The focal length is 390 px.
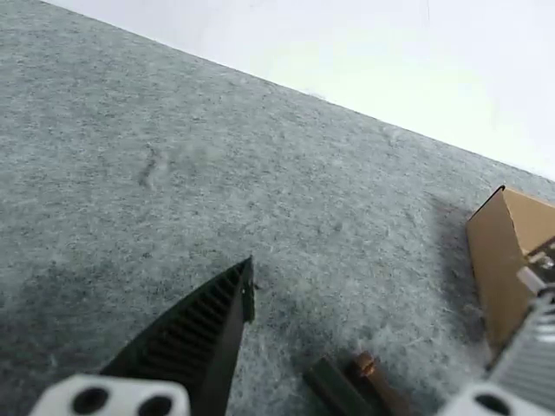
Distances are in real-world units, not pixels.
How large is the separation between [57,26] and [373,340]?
39.9 centimetres

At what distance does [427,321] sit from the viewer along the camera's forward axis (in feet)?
0.846

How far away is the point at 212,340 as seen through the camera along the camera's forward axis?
9.6 cm

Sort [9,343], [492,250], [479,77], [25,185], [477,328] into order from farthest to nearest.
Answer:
[479,77] > [492,250] > [477,328] > [25,185] > [9,343]

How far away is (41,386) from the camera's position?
16.7cm

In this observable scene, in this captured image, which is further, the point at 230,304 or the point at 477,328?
the point at 477,328

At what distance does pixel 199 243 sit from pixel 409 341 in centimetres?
14.4

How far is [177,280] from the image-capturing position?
0.223 meters

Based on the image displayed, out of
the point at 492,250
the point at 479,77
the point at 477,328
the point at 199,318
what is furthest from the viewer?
the point at 479,77

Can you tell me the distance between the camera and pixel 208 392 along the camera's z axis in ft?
0.276

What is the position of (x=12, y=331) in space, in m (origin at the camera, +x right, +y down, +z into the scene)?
(-0.121, 0.056, 0.179)

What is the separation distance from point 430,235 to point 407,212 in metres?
0.027

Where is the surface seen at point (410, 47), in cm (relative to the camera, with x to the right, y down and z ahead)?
(13.5, -16.3, 39.7)

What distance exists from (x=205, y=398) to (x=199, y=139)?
26.4cm

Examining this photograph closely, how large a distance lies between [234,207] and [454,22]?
0.287 m

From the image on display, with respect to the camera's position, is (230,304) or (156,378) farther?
(230,304)

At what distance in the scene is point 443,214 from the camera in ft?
1.164

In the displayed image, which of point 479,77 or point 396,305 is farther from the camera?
point 479,77

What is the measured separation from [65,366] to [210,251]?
0.098 m

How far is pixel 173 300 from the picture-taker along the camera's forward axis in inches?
8.43

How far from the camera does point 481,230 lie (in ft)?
1.055

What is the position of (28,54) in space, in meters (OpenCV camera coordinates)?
(-0.213, -0.132, 0.334)

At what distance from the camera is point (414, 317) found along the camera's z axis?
25.8cm
